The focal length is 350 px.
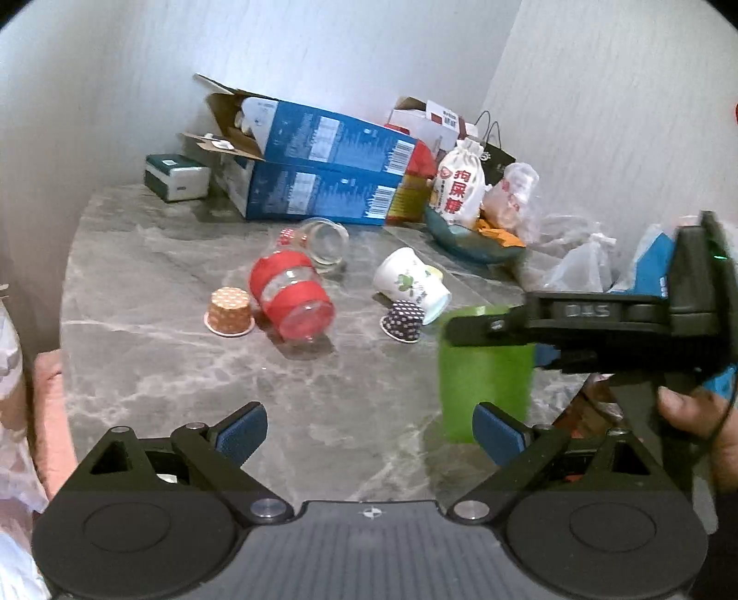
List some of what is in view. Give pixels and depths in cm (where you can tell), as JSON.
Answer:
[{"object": "grey marble table", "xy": [185, 369], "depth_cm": 25.3}, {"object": "clear glass jar", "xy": [325, 240]}, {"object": "red-banded glass cup", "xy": [291, 298]}, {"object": "white printed cup", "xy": [411, 284], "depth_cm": 40.4}]

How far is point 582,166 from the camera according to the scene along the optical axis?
81.9cm

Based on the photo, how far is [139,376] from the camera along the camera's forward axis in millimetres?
228

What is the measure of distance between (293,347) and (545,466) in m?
0.272

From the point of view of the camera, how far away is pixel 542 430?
9.7cm

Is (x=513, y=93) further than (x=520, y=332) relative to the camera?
Yes

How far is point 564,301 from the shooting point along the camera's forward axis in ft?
0.477

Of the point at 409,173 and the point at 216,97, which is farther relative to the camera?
the point at 409,173

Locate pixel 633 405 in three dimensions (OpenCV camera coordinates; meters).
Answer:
(0.140, 0.041, 0.139)

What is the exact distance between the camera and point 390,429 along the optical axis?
0.274 m

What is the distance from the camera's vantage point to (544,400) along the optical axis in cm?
37.7

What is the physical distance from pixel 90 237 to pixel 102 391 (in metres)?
0.302

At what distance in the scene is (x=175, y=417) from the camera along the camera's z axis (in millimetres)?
214

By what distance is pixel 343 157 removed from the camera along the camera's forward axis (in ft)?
1.830

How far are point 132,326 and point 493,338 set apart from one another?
300mm

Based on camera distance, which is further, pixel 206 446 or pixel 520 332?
pixel 520 332

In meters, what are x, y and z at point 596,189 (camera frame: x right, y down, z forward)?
(0.682, -0.411, 0.806)

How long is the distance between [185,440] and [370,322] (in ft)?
1.043
